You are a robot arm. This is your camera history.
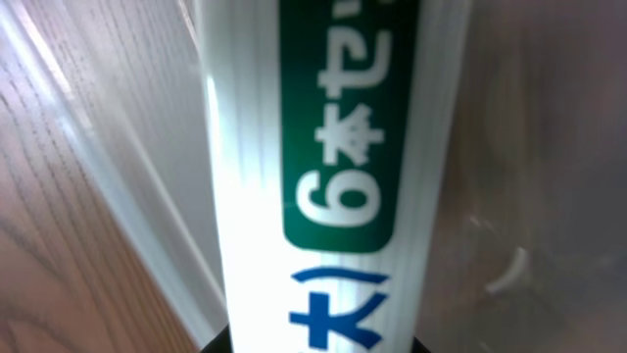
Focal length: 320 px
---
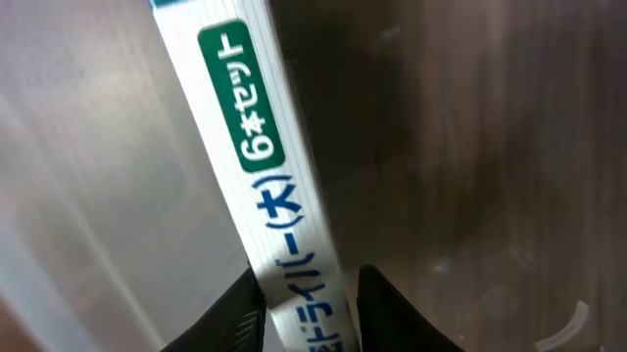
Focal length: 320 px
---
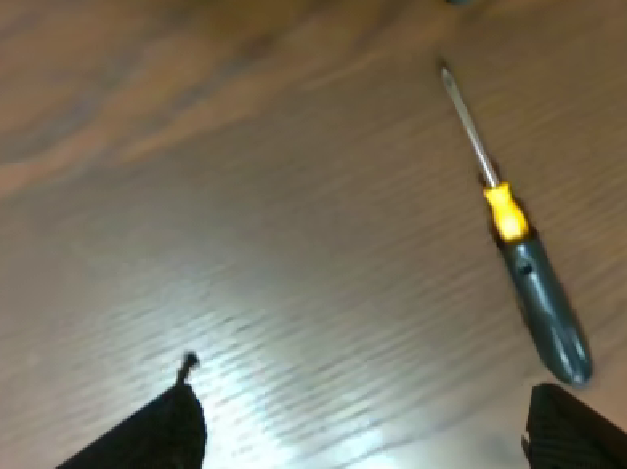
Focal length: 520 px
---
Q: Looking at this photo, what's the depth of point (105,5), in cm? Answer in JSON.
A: {"value_cm": 18.7}
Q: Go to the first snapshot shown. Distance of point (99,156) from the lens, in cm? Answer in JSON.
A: {"value_cm": 17.3}
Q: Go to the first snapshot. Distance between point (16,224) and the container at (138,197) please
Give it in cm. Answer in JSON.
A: {"value_cm": 7.4}
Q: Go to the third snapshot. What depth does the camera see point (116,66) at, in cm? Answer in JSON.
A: {"value_cm": 19.2}
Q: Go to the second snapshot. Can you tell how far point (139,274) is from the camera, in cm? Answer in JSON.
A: {"value_cm": 17.6}
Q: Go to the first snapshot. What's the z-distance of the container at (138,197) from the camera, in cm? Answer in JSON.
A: {"value_cm": 18.4}
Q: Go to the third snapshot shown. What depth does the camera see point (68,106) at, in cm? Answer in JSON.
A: {"value_cm": 19.4}
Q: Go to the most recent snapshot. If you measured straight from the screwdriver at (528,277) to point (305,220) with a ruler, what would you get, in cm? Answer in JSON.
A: {"value_cm": 9.4}
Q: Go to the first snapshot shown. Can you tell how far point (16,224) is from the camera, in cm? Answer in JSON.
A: {"value_cm": 18.5}
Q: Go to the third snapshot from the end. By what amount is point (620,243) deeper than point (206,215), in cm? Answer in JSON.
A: {"value_cm": 3.2}
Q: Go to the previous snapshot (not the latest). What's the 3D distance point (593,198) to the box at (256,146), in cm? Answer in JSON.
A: {"value_cm": 17.5}
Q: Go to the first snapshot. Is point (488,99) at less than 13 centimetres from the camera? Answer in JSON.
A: {"value": false}
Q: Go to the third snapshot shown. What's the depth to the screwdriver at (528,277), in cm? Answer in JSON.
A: {"value_cm": 20.5}
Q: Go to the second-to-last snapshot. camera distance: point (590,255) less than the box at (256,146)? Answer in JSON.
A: {"value": false}
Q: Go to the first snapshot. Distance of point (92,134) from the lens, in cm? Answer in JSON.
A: {"value_cm": 16.9}
